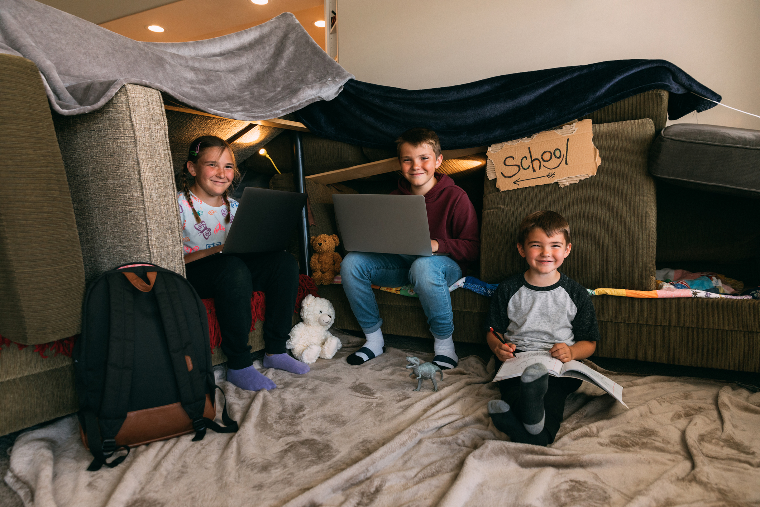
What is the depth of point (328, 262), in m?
1.628
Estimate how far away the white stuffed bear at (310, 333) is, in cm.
144.3
